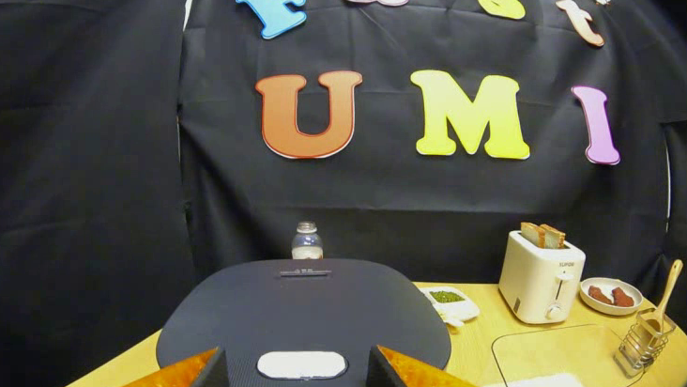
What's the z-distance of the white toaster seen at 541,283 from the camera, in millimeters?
434mm

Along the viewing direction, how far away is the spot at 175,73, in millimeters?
854mm

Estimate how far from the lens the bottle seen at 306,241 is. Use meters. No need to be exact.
0.62m

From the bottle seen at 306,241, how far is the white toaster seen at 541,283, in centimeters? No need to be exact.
48cm

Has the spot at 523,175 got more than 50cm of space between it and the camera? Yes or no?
yes

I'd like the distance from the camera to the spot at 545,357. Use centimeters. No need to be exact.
36cm

